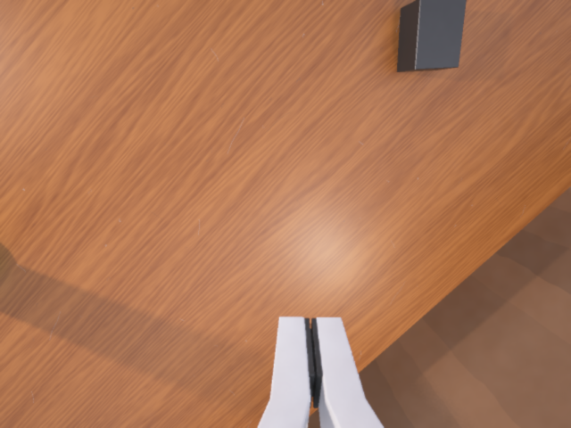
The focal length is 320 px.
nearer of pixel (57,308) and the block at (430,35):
block at (430,35)
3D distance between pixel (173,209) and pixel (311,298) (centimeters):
19.9
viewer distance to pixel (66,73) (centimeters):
28.3
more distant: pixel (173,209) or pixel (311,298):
pixel (311,298)
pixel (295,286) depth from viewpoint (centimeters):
39.7
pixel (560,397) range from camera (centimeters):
46.7
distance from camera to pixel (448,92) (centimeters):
35.1
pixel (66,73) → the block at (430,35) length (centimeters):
32.6
